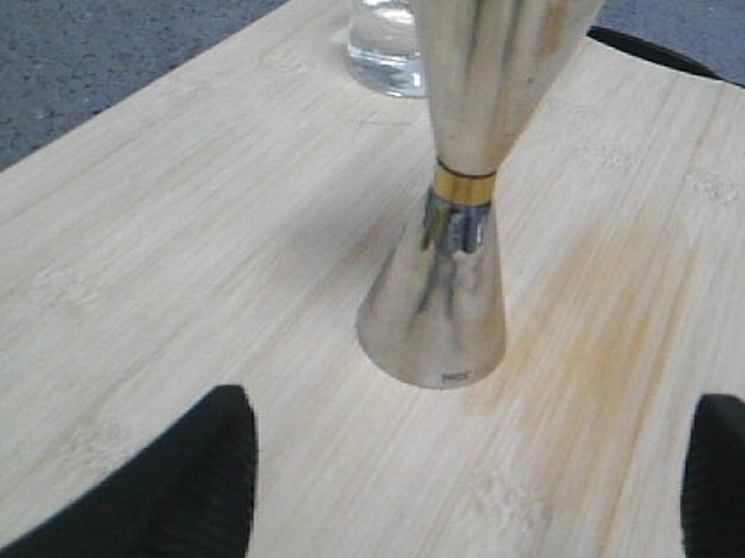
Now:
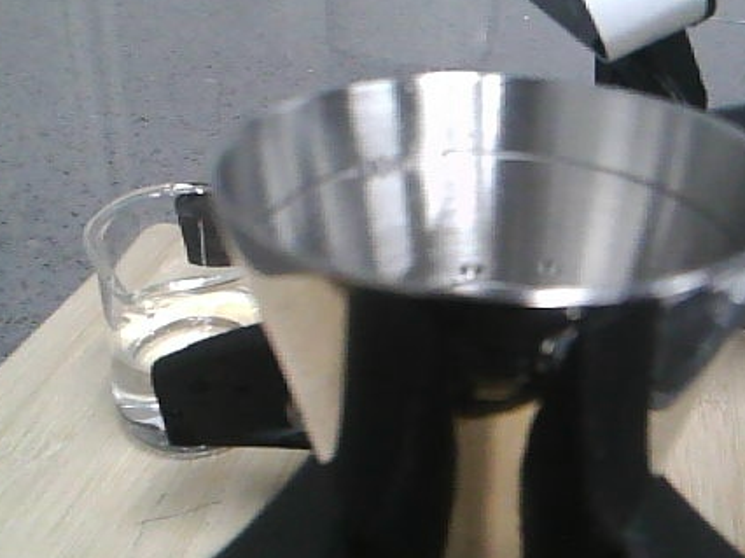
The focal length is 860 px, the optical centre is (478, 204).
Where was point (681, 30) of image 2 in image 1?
moved
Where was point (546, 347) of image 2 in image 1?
moved
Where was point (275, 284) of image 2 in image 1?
moved
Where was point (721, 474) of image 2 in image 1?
out of view
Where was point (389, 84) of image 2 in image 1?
moved
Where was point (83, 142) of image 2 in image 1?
out of view
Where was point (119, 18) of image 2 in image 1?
out of view
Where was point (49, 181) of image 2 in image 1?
out of view
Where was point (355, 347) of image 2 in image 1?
on the gripper
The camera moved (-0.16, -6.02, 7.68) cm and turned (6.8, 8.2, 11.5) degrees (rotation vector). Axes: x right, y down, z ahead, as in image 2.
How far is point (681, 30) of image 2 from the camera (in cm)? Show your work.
Match in image 1: it moved, so can't triangulate
Depth by eye ≈ 21.3 cm
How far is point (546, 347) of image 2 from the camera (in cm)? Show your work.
Match in image 1: it moved, so can't triangulate
Depth by eye ≈ 6.1 cm
